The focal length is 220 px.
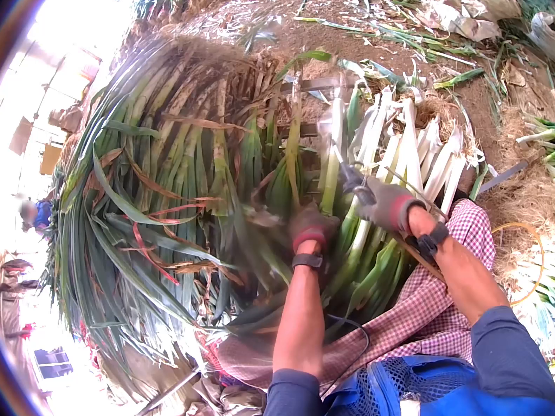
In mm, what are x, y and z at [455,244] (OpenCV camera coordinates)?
(269, 56, 242)

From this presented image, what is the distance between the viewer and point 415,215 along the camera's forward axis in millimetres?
289

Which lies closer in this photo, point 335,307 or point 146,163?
point 146,163

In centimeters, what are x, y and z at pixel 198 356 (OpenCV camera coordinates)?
(-25.1, 43.4, 49.6)

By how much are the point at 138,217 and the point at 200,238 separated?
0.569 ft

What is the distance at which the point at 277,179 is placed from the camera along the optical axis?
0.56m

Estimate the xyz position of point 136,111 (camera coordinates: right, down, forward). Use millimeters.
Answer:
(-335, -220, 385)

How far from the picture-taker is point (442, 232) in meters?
0.26

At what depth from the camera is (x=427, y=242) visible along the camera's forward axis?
0.900 ft

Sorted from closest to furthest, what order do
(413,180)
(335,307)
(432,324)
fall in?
(432,324) → (413,180) → (335,307)

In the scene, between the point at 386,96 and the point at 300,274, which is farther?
the point at 386,96

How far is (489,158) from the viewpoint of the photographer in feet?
1.90

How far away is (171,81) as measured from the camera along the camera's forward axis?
0.43 metres

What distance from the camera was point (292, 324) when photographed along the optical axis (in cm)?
29.9

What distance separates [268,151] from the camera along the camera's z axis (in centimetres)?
60.8

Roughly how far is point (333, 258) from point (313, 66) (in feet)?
3.19

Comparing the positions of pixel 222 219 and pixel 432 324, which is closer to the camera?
pixel 432 324

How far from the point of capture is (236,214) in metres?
0.49

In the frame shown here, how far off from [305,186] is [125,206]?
440mm

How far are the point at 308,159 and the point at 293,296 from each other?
0.64m

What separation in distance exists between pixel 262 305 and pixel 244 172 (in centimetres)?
33.3

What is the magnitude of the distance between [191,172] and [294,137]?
29.0cm

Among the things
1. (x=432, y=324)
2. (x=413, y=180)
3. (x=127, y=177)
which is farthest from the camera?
(x=413, y=180)
